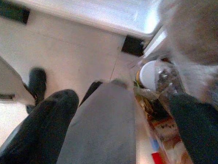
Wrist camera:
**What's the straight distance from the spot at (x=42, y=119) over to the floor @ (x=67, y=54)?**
556 mm.

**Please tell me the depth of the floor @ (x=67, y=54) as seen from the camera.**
589 mm.

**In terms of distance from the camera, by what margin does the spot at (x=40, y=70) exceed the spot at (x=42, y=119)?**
525 mm.

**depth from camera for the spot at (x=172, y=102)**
98 mm.

